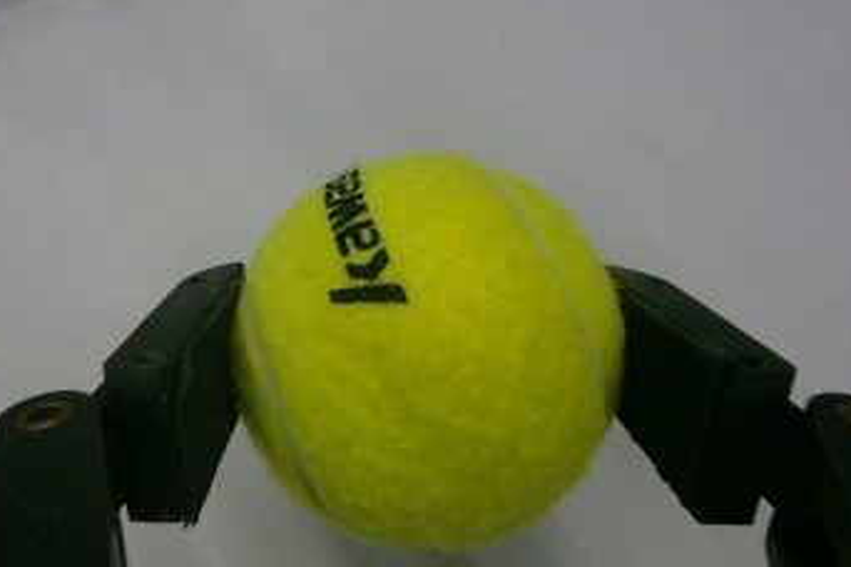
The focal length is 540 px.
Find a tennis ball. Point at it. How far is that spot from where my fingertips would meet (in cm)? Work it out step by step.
Where the fingertips would meet: pixel (417, 299), depth: about 11.2 cm
Tennis ball: pixel (429, 339), depth: about 6.8 cm
Forward = object depth - fingertip depth = 6.8 - 11.2 = -4.4 cm
Right of the fingertips: about -0.2 cm
Down from the fingertips: about 0.2 cm
Total distance = sqrt(forward^2 + right^2 + down^2) = sqrt((-4.4)^2 + (-0.2)^2 + 0.2^2) = 4.4 cm
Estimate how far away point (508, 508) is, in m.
0.071
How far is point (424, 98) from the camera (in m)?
0.183
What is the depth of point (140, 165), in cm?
17.2
